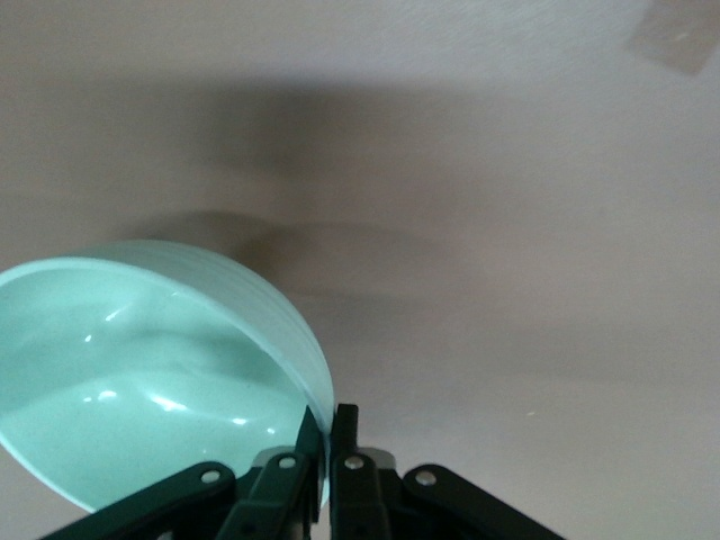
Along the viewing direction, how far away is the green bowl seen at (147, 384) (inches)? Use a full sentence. Relative to the camera, the green bowl seen at (147, 384) sits at a depth of 7.3 in.
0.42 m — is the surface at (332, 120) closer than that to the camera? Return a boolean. true
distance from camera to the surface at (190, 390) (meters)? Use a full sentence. In this image, the depth of the surface at (190, 390) is roughly 0.189 m.
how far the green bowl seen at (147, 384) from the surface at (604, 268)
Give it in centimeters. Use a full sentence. The vector from the green bowl seen at (147, 384) to the surface at (604, 268) has a length of 21.0 cm.
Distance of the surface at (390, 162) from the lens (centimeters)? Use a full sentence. Looking through the camera, the surface at (390, 162) is about 18.5 cm away.
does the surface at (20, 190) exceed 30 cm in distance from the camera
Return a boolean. false
